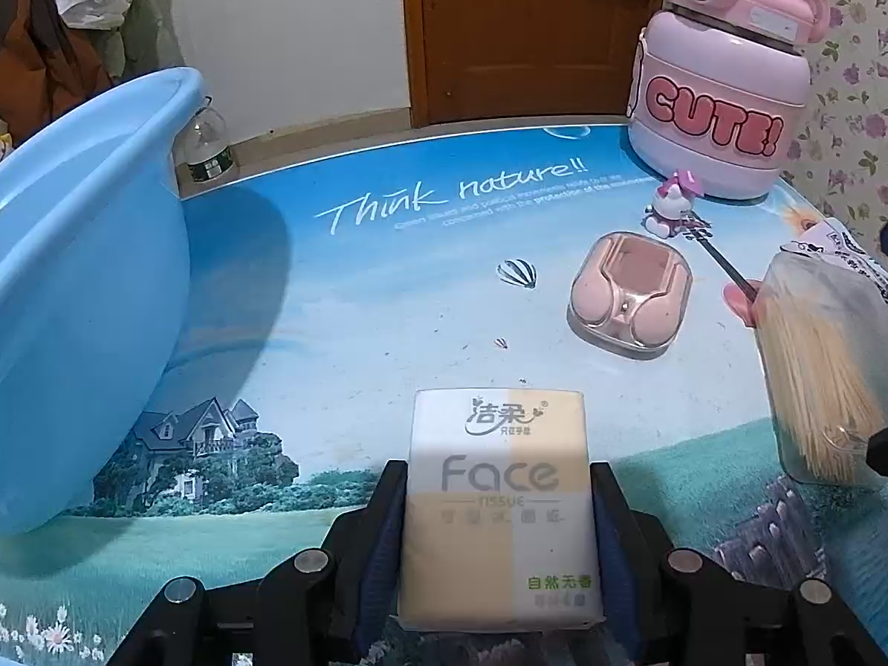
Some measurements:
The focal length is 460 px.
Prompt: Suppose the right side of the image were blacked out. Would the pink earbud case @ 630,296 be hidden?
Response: yes

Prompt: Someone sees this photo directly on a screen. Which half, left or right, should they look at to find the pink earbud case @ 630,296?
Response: right

